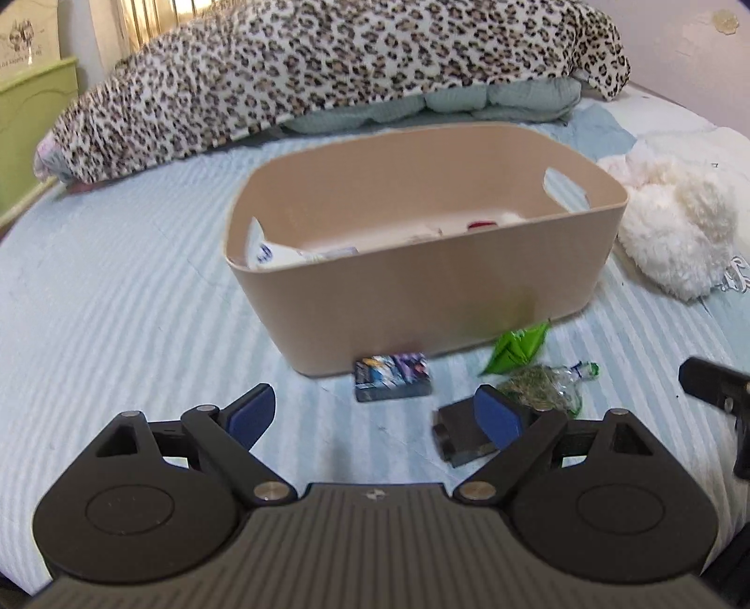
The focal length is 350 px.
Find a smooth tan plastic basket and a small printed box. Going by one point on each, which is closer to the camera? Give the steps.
Smooth tan plastic basket: at (451, 293), depth ≈ 21.0 cm
Small printed box: at (381, 377), depth ≈ 23.2 cm
Comparison: 21.0 < 23.2
Closer: smooth tan plastic basket
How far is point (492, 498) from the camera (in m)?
0.057
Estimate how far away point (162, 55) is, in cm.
55.1
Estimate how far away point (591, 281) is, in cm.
24.4
